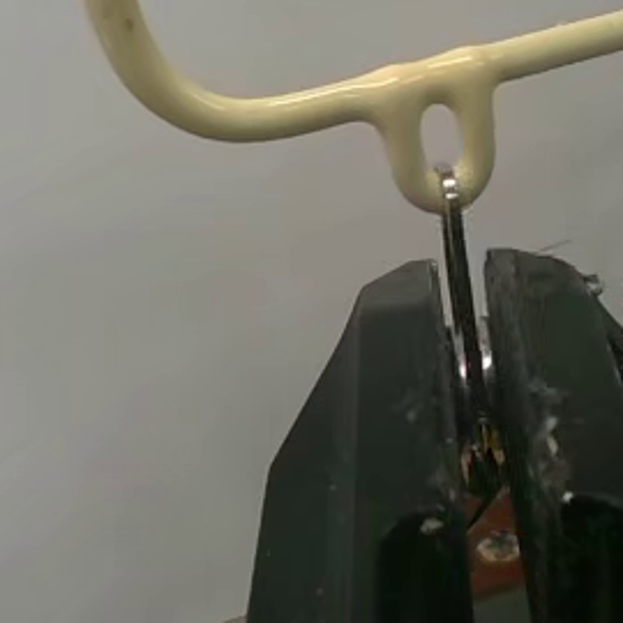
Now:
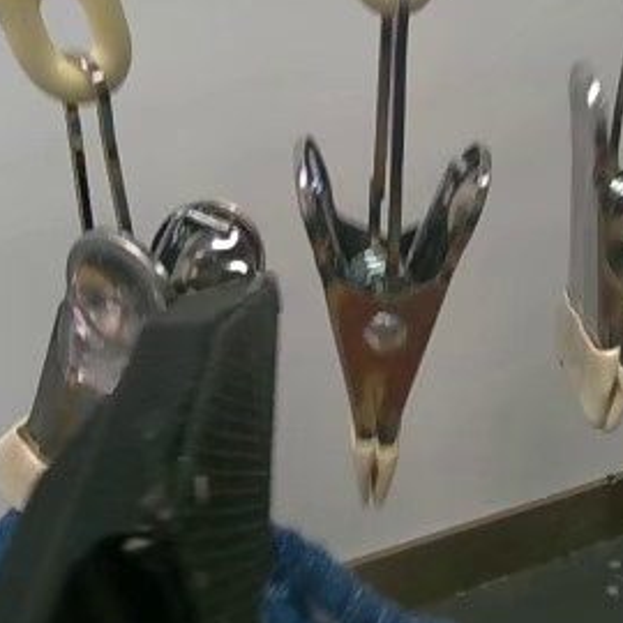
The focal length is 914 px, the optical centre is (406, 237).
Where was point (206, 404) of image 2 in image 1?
on the gripper
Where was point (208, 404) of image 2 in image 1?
on the gripper
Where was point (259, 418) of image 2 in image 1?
on the gripper
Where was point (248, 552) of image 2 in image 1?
on the gripper
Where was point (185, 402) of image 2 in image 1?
on the gripper
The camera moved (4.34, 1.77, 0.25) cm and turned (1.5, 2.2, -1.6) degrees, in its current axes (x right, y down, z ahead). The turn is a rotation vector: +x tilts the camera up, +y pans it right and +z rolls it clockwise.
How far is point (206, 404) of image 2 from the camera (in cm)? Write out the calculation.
Same point in image 1: it moves with the camera, so can't triangulate
Estimated depth ≈ 7.6 cm
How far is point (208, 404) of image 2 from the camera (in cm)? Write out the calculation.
Same point in image 1: it moves with the camera, so can't triangulate
Estimated depth ≈ 7.6 cm
